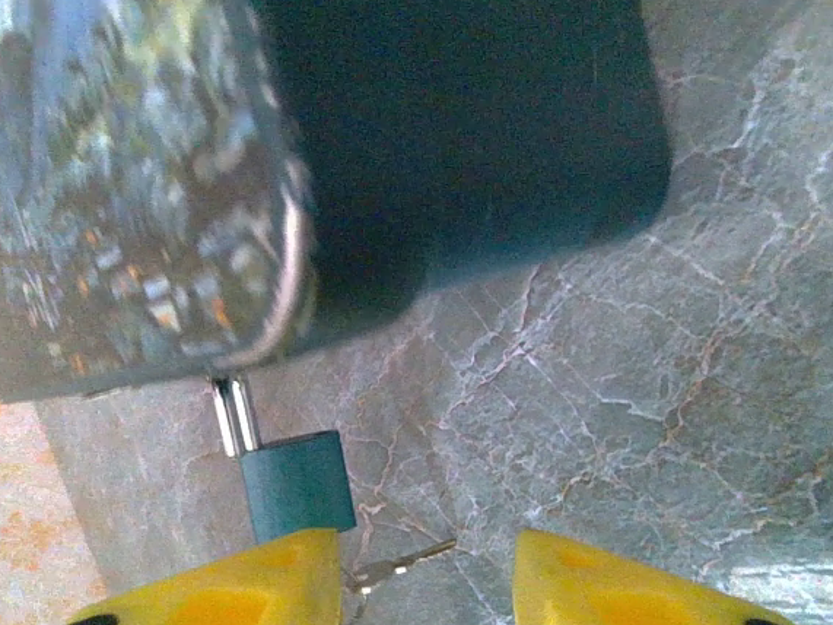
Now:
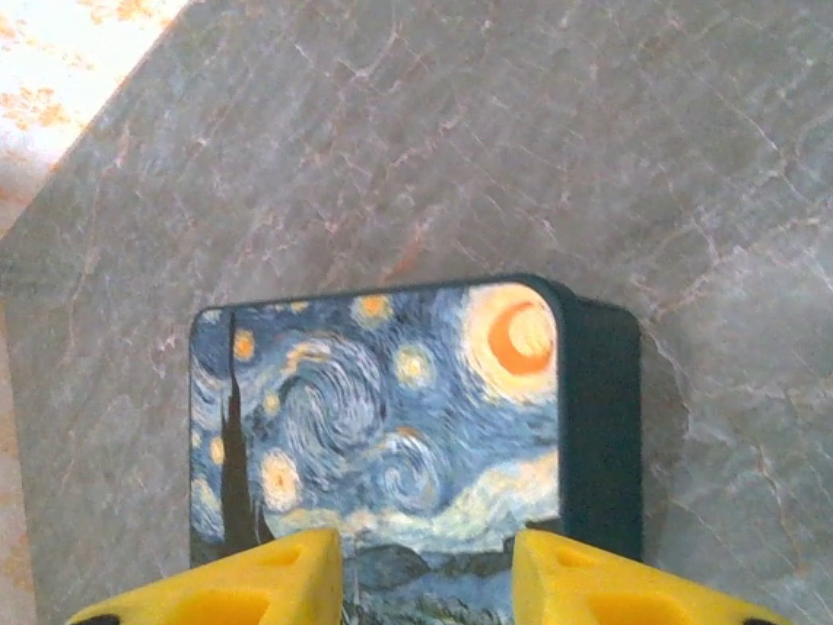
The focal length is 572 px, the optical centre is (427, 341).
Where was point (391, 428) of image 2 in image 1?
out of view
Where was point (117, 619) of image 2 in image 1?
on the gripper
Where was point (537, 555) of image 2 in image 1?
on the gripper
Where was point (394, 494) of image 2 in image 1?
out of view
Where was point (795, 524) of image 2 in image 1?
out of view
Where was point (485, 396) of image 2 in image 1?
out of view
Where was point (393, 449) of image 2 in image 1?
out of view
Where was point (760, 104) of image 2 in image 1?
out of view
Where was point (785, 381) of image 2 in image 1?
out of view
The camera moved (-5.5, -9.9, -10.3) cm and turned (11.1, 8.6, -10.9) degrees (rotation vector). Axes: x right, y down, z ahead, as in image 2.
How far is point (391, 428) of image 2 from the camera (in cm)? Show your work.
Match in image 1: out of view, so can't triangulate
Depth by eye ≈ 18.3 cm
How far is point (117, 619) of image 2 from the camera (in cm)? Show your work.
Match in image 1: it moves with the camera, so can't triangulate
Depth by eye ≈ 6.3 cm
